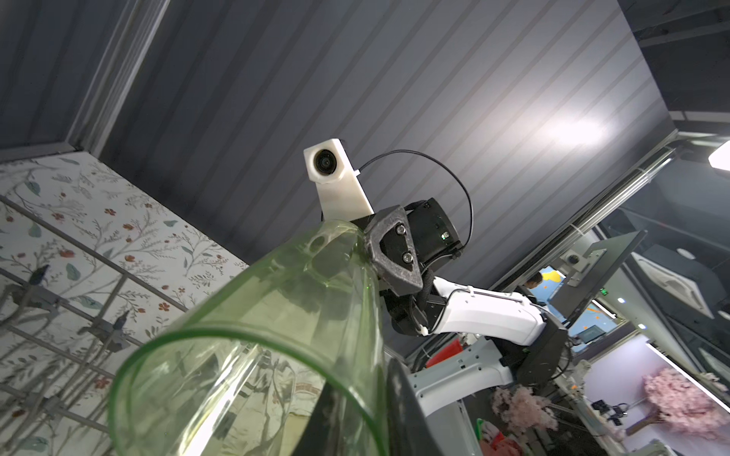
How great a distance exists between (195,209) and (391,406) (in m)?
0.712

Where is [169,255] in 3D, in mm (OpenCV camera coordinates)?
(-389, 53, 507)

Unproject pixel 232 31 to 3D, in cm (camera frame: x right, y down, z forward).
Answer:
(-26.1, -36.3, 50.4)

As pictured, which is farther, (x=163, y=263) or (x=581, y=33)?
(x=581, y=33)

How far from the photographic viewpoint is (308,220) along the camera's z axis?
65.9cm

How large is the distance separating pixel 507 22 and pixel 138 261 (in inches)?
32.55

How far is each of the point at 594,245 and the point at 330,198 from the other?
0.814 m

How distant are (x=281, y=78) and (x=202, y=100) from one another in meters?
0.178

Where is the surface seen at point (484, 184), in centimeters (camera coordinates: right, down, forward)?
(30.0, -10.1, 64.5)

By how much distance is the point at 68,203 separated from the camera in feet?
1.436

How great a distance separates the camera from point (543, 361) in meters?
0.367

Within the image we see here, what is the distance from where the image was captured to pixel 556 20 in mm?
520

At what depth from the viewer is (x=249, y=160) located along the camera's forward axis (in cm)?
59.7

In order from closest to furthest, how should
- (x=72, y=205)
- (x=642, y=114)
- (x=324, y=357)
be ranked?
(x=324, y=357)
(x=72, y=205)
(x=642, y=114)

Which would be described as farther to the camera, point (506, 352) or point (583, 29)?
point (583, 29)

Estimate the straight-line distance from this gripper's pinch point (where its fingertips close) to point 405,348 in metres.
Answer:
0.849

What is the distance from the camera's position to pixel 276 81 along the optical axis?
1.770ft

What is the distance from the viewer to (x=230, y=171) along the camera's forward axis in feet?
1.985

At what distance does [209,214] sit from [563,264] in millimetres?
958

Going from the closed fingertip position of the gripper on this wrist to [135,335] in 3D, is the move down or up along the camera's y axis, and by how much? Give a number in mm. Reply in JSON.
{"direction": "down", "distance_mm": 101}

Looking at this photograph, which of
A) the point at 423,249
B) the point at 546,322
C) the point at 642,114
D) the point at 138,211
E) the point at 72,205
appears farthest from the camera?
the point at 642,114

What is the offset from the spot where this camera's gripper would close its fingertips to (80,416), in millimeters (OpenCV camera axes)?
(-320, 149, 192)

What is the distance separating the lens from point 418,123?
58.2 centimetres

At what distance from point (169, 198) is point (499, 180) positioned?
816 mm

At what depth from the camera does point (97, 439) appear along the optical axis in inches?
11.32

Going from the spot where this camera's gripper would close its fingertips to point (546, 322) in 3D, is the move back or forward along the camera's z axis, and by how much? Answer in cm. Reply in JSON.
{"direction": "forward", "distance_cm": 26.9}

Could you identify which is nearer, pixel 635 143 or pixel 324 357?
pixel 324 357
